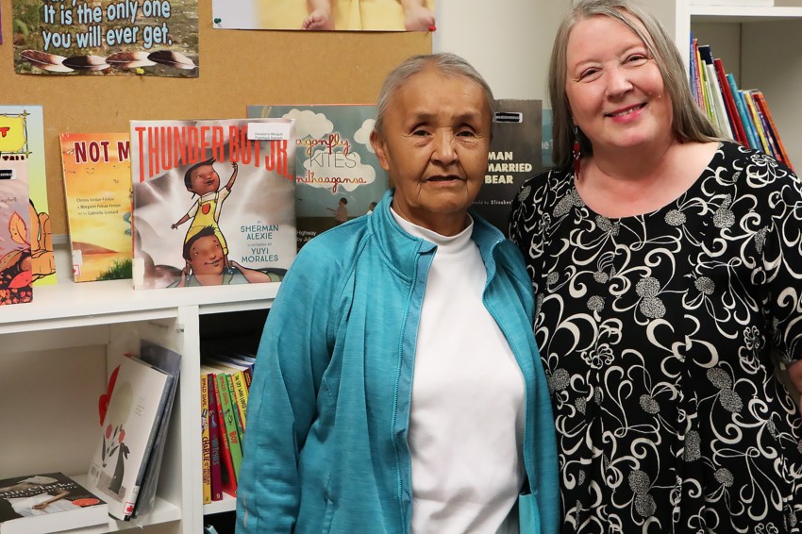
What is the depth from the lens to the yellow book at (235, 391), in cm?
175.5
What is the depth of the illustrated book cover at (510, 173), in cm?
194.7
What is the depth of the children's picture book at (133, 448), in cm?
169.3
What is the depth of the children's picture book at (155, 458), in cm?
164.6
